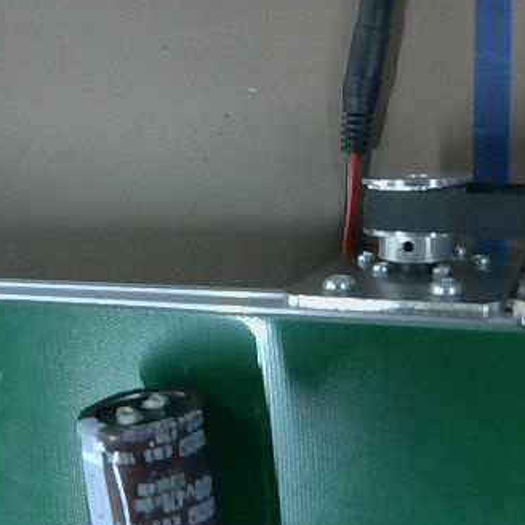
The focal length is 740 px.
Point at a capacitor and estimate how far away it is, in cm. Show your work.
Pixel: (141, 437)
Opposite edges: (93, 524), (215, 507)
Size in the image = √((215 − 93)² + (524 − 507)²) = 123 px
Real size ≈ 2.8 cm
Distance from the camera = focal length × real size ÷ size in the image = 740 × 2.8 ÷ 123 = 16.8 cm
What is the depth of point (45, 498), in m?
0.213
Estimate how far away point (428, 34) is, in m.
0.214
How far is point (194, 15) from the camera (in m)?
0.239
